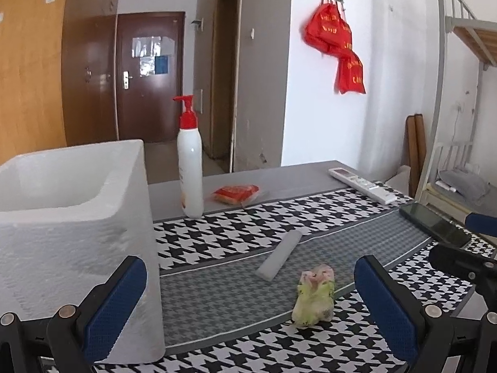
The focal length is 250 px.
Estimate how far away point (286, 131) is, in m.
1.50
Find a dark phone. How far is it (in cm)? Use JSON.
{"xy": [436, 225], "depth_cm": 37.9}
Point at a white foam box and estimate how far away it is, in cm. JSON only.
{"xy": [56, 239], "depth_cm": 10.7}
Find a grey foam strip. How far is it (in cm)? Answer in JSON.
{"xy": [279, 254], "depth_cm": 32.7}
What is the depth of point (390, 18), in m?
1.46
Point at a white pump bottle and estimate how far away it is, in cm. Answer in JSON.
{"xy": [191, 161], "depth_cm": 37.6}
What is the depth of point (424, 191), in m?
1.28
